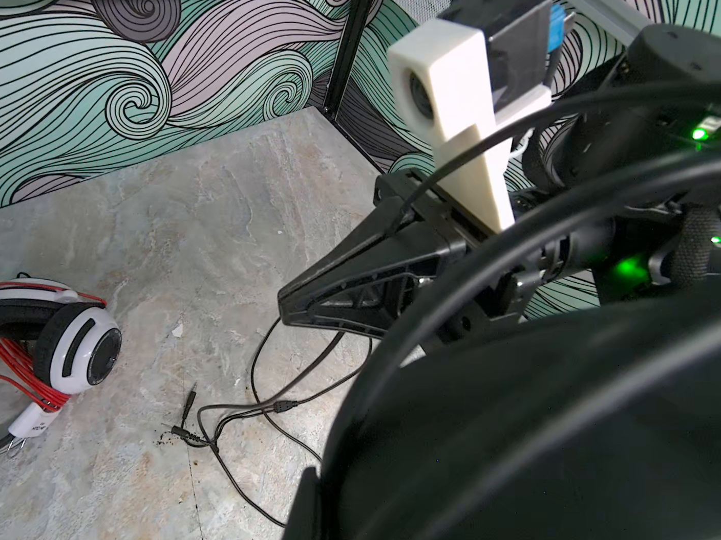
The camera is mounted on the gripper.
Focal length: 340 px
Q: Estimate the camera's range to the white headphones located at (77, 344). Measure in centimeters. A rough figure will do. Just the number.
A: 35
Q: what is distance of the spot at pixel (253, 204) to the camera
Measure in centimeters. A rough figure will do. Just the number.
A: 65
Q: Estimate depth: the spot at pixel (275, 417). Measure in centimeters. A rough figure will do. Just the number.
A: 47
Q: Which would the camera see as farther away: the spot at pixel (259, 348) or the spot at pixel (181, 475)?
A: spot at pixel (259, 348)
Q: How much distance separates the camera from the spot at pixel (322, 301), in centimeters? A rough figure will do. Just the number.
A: 17
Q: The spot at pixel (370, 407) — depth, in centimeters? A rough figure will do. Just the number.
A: 7
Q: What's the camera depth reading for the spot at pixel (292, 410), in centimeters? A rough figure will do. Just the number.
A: 49
